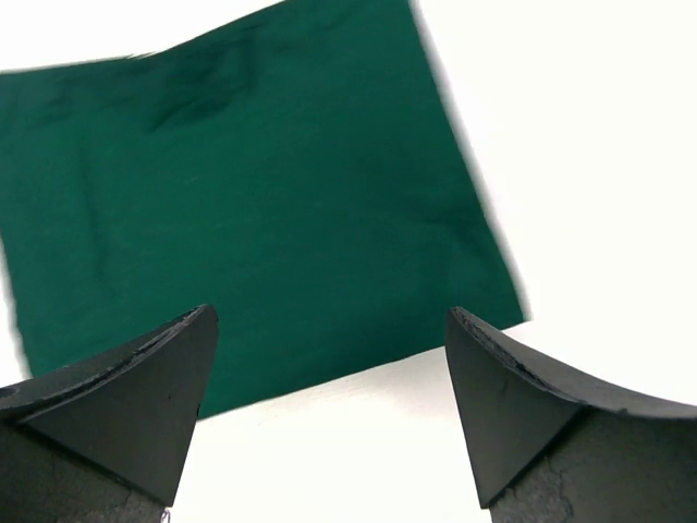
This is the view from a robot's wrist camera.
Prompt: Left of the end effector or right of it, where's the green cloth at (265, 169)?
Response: Left

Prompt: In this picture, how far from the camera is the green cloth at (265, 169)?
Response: About 35.6cm

